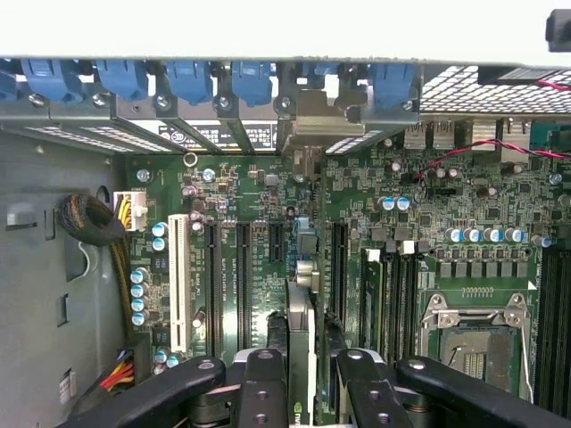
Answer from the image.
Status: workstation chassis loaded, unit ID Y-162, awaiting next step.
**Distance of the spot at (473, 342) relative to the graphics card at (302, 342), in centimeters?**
around 15.9 centimeters

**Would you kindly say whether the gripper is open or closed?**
The gripper is mostly closed, with its fingers on either side of a thin upright card.

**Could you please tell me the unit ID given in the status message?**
Y-162

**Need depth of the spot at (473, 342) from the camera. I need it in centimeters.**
around 23.5 centimeters

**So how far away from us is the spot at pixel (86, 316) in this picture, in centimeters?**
around 18.9 centimeters

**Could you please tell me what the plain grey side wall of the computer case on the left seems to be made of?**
It seems to be made of metal.

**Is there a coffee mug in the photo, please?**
No, there is no coffee mug in the photo.

